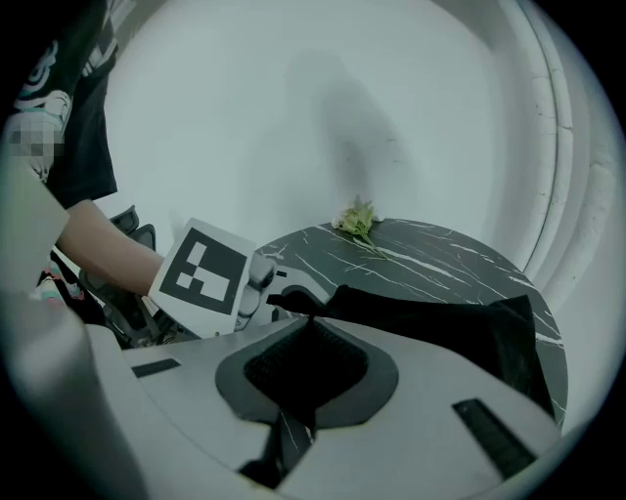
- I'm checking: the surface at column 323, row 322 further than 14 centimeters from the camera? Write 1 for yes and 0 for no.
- 0
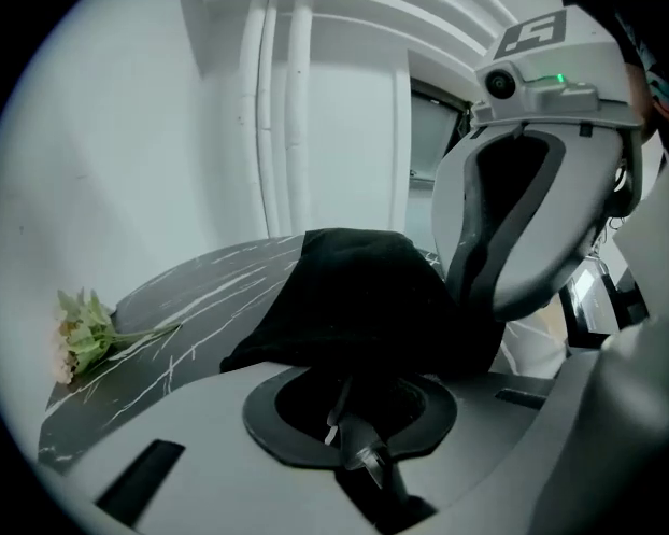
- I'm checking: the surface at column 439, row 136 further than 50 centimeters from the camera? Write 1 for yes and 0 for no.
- 1
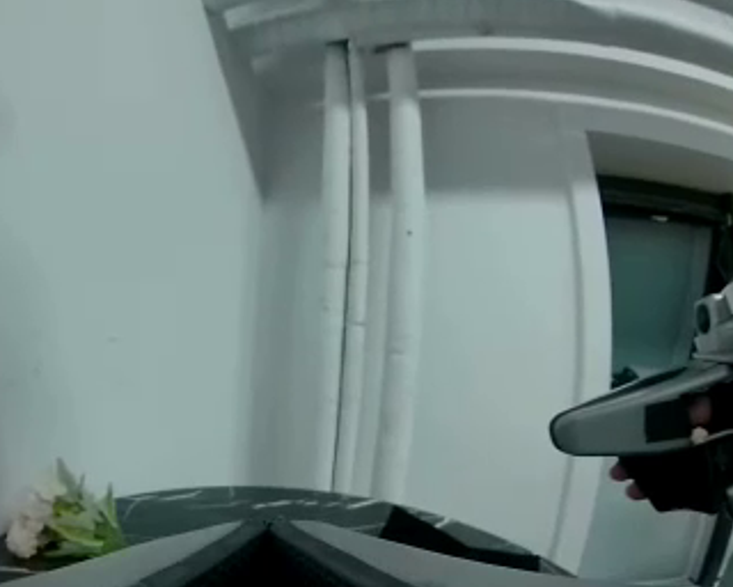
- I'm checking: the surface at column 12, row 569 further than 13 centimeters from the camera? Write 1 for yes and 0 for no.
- 1
